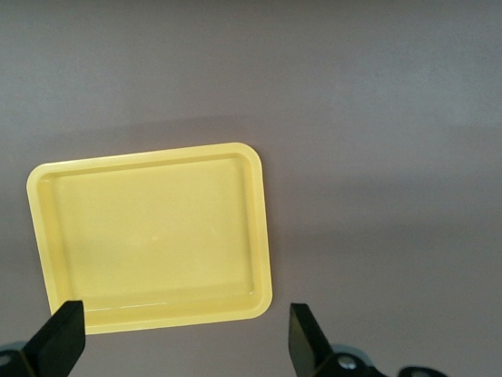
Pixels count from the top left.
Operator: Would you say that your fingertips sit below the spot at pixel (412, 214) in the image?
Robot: yep
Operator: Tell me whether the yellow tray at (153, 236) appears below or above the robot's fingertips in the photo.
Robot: above
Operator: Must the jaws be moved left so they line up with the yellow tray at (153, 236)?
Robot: yep
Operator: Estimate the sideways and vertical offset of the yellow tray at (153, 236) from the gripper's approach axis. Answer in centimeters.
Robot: 7.6 centimeters left and 6.4 centimeters down
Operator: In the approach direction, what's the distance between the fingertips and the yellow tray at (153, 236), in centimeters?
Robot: about 36.5 centimeters
